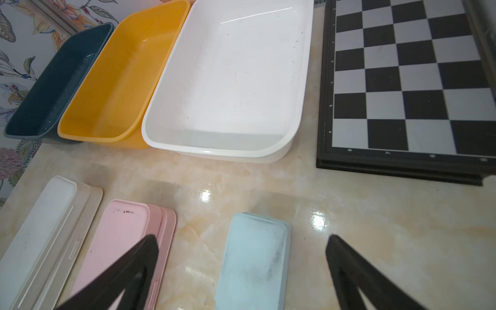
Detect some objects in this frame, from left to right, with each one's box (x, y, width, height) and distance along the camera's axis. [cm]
- dark blue plastic bin: [4, 22, 110, 122]; 49.3 cm
- yellow plastic bin: [58, 0, 132, 149]; 45.2 cm
- pink case: [72, 199, 104, 111]; 23.8 cm
- white plastic bin: [142, 0, 171, 163]; 34.8 cm
- light blue case: [215, 213, 76, 97]; 17.2 cm
- black and white chessboard: [317, 0, 179, 184]; 20.5 cm

